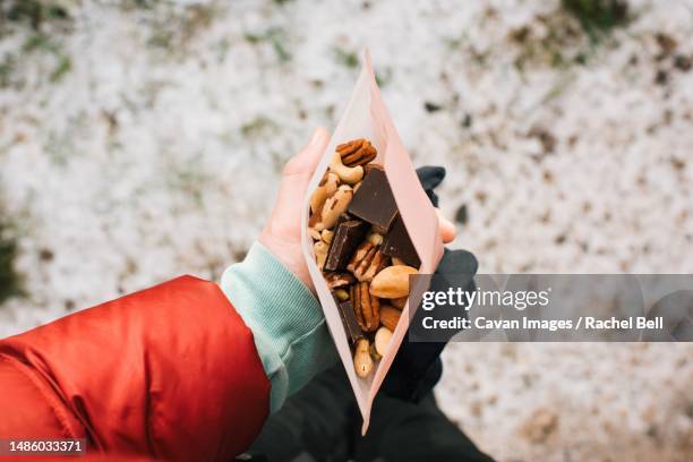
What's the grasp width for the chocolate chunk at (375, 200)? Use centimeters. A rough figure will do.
2 centimeters

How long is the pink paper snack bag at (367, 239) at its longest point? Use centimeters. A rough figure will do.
17 centimeters

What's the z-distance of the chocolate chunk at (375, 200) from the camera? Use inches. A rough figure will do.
17 inches

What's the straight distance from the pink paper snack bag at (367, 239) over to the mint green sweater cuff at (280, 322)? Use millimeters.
62 millimeters

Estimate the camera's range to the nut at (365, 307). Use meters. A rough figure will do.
0.42 meters

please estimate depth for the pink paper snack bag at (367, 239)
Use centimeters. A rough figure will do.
43 centimeters

